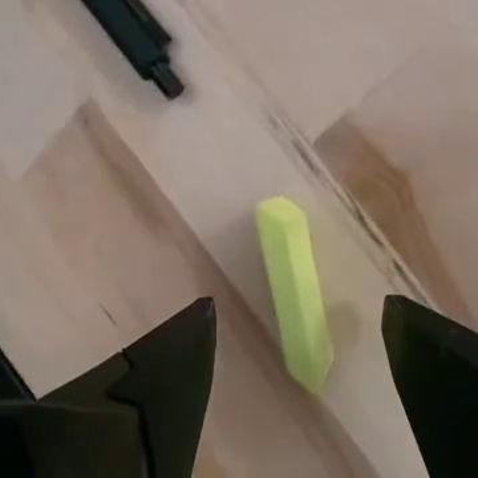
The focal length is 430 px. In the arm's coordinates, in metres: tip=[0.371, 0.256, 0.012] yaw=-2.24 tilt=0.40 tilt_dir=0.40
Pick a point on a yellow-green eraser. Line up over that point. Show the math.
Yellow-green eraser: at (295, 292)
Where the gripper would land: (310, 306)
Offset right in the picture ≈ -0.004 m
Offset up in the picture ≈ 0.003 m
Picture right, in the arm's axes = (cos(yaw), sin(yaw)) = (cos(-2.24), sin(-2.24)) = (-0.620, -0.784)
Picture up, in the arm's axes = (-sin(yaw), cos(yaw)) = (0.784, -0.620)
Move = offset right × picture right + offset up × picture up = -0.004 × (-0.620, -0.784) + 0.003 × (0.784, -0.620) = (0.005, 0.001) m
Goal = tip + move = (0.371, 0.256) + (0.005, 0.001) = (0.376, 0.257) m
Distance to move = √(0.005² + 0.001²) = 0.005 m
Lined up before the move (within 0.02 m)? 0.005 < 0.02, so yes
